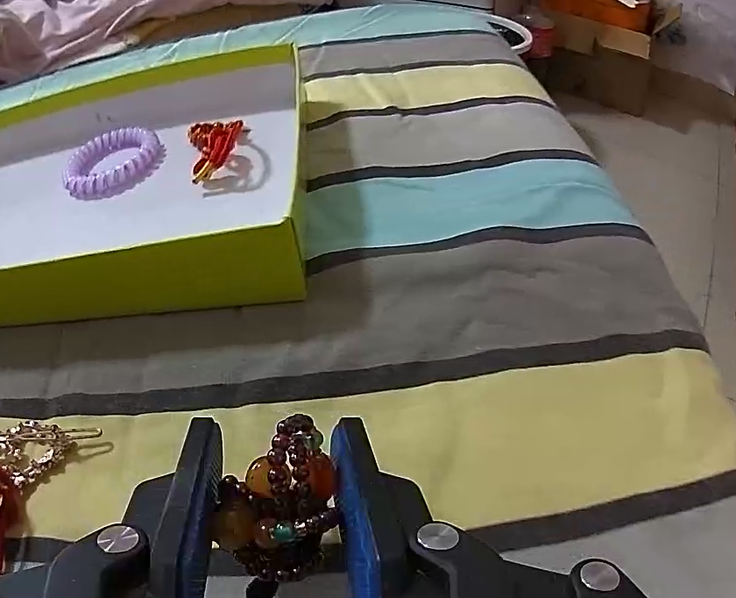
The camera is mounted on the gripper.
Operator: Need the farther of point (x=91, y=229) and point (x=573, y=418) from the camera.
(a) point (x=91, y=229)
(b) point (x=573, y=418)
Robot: (a)
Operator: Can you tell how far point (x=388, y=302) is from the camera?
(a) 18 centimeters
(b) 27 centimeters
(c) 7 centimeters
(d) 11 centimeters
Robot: (a)
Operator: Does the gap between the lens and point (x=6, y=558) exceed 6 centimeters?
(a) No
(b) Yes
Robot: (b)
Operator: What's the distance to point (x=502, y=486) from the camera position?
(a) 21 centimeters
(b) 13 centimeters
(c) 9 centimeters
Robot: (b)
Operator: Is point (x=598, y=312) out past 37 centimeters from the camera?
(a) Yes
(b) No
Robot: (b)
